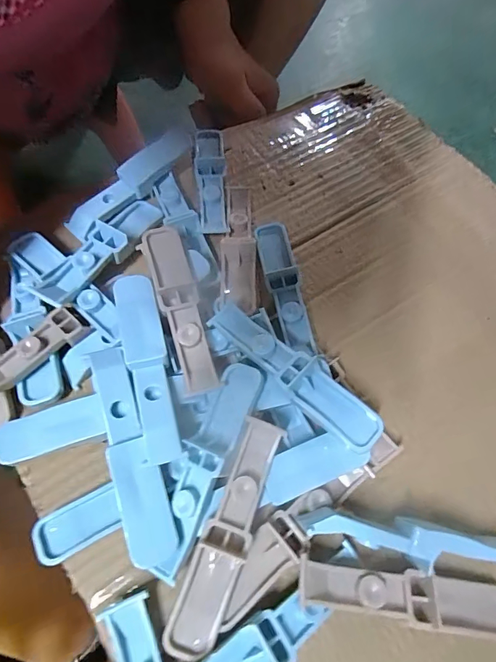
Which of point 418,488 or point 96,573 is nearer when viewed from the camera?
point 96,573

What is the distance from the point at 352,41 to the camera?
1875mm

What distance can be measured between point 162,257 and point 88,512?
0.438 feet

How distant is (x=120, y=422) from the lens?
0.619ft

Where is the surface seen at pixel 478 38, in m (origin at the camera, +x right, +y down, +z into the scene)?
(0.914, -1.155, 1.598)

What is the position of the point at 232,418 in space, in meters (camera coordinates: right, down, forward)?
(-0.008, 0.043, 0.200)

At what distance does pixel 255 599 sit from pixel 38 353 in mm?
158

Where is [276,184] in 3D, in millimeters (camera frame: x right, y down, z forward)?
(20, -104, 289)

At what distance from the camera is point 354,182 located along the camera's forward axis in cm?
29.6

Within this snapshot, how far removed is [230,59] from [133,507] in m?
0.348

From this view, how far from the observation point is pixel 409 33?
5.775 ft

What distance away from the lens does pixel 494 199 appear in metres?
0.292

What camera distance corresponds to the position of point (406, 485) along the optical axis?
20.8cm

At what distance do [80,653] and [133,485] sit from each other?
224mm

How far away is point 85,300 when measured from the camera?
21.7 centimetres

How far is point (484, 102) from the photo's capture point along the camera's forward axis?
150.4 cm

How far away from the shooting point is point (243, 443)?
0.611ft

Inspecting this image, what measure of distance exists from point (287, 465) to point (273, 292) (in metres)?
0.097

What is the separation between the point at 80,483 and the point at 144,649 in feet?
0.245

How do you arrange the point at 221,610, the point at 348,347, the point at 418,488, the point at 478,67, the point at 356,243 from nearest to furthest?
the point at 221,610 < the point at 418,488 < the point at 348,347 < the point at 356,243 < the point at 478,67

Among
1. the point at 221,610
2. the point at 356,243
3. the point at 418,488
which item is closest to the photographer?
the point at 221,610

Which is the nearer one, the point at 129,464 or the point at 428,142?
the point at 129,464

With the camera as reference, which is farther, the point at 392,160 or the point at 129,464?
the point at 392,160
